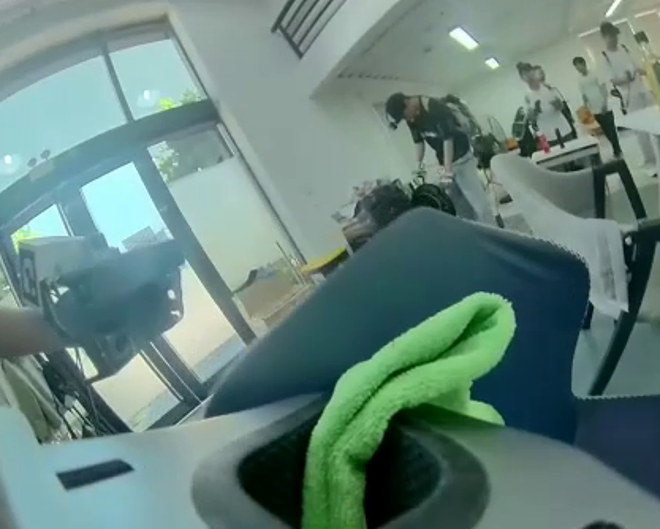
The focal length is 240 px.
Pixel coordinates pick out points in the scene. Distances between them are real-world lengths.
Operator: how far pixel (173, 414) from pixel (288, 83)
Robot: 3.79 metres
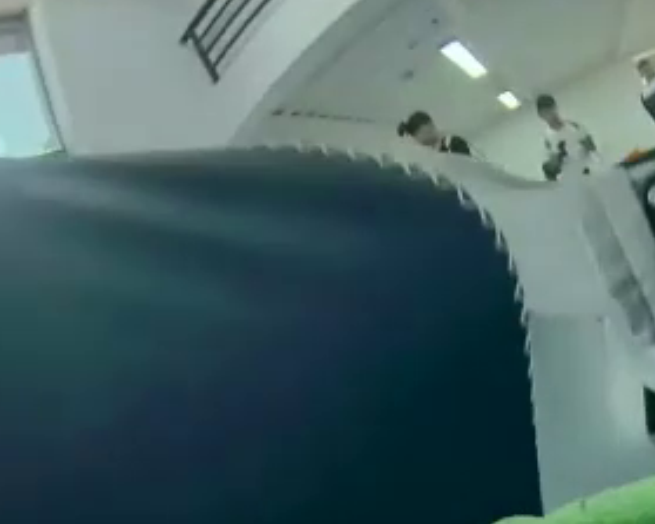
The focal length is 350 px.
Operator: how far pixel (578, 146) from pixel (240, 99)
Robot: 2.59 metres
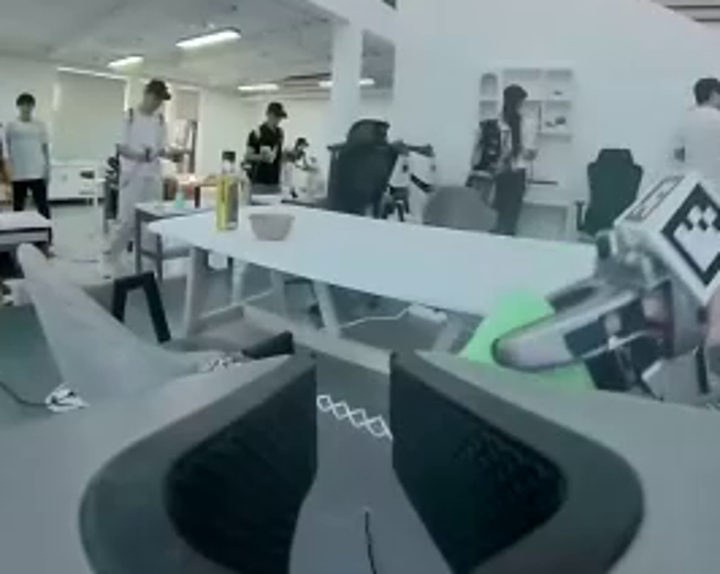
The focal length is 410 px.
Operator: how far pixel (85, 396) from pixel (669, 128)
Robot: 4.32 metres
